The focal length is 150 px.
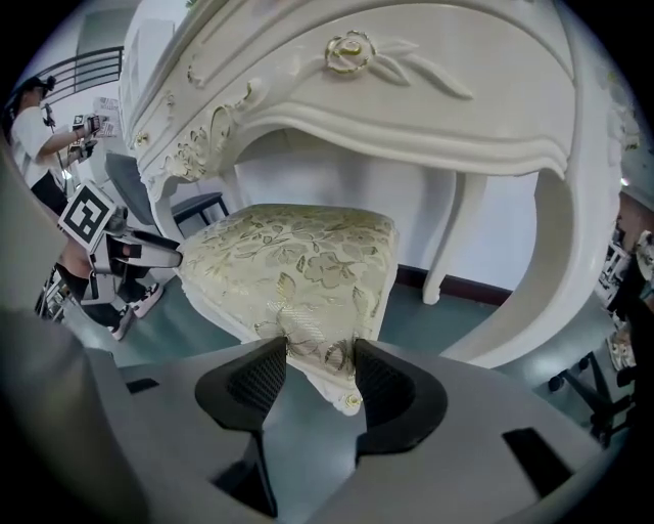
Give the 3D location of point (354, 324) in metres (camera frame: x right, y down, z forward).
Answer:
(0.018, 0.045, 0.104)

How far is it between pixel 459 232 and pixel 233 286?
525 mm

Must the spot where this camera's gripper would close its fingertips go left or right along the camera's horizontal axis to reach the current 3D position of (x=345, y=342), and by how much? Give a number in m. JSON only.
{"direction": "right", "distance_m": 0.019}

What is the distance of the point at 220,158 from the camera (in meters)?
0.143

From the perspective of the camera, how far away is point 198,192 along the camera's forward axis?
31.58 inches

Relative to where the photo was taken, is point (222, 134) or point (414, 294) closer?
point (222, 134)

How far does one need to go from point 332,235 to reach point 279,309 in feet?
0.279

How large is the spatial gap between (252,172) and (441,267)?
0.873 m

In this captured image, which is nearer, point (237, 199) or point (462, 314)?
point (462, 314)

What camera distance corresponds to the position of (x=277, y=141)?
49.2cm

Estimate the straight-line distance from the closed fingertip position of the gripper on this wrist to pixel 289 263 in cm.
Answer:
6.3

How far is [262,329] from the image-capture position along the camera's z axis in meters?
0.112

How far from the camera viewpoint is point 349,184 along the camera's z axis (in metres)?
0.517

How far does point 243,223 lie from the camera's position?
19.5 cm

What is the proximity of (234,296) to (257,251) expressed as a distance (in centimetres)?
4.8

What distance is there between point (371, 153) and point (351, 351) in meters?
0.130

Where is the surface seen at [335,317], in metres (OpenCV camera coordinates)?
(0.005, 0.040, 0.105)

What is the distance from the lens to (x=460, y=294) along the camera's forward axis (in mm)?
574

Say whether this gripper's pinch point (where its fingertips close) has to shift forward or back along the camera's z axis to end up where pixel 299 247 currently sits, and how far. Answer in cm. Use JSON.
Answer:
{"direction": "forward", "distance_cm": 3.7}

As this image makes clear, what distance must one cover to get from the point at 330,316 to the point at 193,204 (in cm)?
91.8

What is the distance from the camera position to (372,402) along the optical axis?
74 millimetres

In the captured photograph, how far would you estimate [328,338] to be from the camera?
0.329 ft

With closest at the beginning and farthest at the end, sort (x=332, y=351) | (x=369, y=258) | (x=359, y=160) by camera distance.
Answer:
(x=332, y=351)
(x=369, y=258)
(x=359, y=160)

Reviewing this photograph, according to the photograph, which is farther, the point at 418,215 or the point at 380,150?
the point at 418,215

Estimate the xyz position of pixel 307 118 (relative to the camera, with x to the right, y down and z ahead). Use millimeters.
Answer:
(-14, -97, 81)

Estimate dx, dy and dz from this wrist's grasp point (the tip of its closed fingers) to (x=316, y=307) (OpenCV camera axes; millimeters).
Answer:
(-2, -20, 3)

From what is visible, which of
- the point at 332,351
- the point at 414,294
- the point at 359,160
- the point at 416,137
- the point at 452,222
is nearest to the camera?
the point at 416,137
